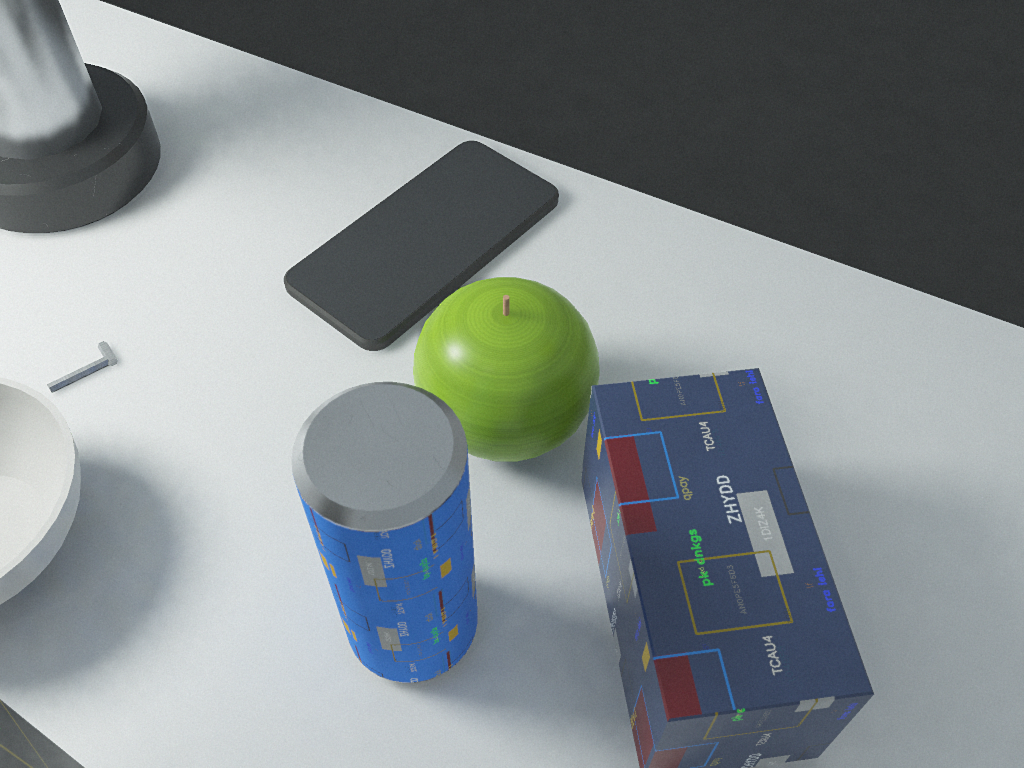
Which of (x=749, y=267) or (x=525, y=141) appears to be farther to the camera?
(x=525, y=141)

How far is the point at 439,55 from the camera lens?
6.311 ft

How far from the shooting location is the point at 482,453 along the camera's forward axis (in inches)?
16.44

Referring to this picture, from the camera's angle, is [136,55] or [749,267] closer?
[749,267]

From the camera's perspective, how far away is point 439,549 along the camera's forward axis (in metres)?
0.307

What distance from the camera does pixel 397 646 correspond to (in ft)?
1.160

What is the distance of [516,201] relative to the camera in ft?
1.765

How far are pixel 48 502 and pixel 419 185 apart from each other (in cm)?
24.9

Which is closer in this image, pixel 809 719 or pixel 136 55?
pixel 809 719

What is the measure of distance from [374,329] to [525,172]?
0.448 feet

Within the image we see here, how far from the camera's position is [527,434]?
15.92 inches

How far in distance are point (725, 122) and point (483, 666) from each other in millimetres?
1586

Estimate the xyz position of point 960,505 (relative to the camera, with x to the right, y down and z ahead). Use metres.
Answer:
(0.198, 0.054, 0.436)

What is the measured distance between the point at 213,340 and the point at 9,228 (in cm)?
14.0

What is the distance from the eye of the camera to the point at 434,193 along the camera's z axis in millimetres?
541

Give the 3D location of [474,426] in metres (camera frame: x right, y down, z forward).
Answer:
(-0.015, 0.017, 0.403)

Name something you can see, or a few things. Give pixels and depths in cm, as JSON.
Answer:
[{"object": "box", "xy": [715, 576], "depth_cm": 33.7}, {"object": "can", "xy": [392, 525], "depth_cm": 28.3}]

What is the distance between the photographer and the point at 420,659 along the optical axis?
0.366 m
